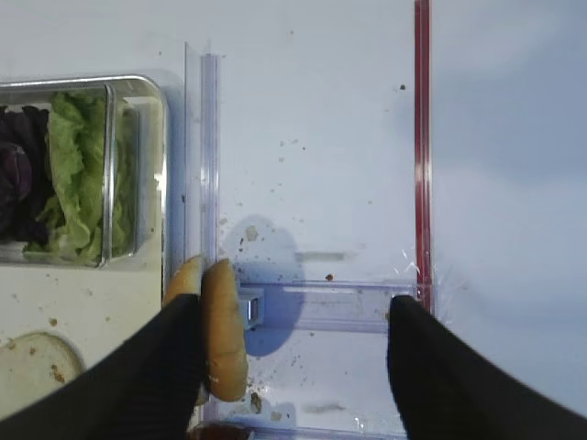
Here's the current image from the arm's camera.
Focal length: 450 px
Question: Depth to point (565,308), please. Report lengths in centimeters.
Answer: Around 30.7 cm.

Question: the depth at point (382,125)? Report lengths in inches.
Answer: Roughly 13.3 in from the viewpoint.

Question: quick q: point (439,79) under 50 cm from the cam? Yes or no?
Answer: yes

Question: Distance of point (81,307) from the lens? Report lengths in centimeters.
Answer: Somewhere near 37.7 cm.

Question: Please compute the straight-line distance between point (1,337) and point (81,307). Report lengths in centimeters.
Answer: Approximately 8.3 cm.

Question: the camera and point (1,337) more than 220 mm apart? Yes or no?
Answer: yes

